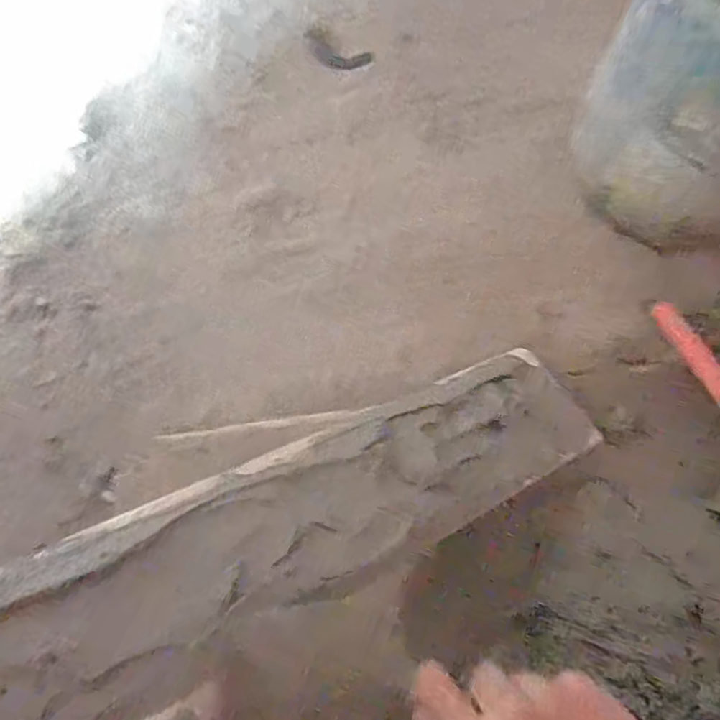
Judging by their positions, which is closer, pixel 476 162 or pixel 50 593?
pixel 50 593

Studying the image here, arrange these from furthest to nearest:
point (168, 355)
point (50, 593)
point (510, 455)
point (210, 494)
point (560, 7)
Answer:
point (560, 7) → point (168, 355) → point (510, 455) → point (210, 494) → point (50, 593)

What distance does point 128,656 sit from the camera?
0.357 metres

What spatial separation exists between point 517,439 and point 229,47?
0.600 m

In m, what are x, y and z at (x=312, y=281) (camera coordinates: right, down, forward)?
(-0.054, -0.090, 0.635)

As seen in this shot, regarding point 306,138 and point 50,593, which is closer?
point 50,593

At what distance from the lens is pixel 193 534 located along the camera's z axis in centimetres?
40.5

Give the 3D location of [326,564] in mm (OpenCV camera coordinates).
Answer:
(-25, 155, 421)

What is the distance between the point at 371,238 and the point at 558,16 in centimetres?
35.8

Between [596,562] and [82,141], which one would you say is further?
[82,141]

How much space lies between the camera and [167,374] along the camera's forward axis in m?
0.598

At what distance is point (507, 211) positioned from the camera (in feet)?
2.196

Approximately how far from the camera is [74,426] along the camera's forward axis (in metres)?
0.574

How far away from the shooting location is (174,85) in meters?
0.684

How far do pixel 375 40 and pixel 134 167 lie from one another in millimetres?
343

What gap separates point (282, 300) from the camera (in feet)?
2.062

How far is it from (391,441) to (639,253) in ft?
1.264

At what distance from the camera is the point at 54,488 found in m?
0.556

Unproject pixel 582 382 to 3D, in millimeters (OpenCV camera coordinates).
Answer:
(240, 24, 599)

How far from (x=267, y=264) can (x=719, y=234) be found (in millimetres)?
492

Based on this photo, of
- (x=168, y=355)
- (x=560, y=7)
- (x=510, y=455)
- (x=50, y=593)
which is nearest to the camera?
(x=50, y=593)

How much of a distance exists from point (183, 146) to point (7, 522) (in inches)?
17.71

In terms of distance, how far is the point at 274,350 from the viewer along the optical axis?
2.015 feet
